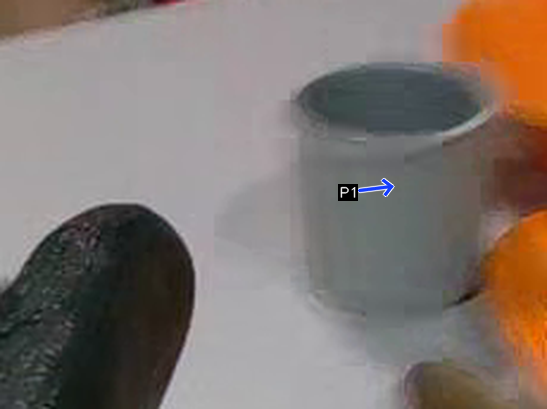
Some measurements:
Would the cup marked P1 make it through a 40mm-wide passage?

no

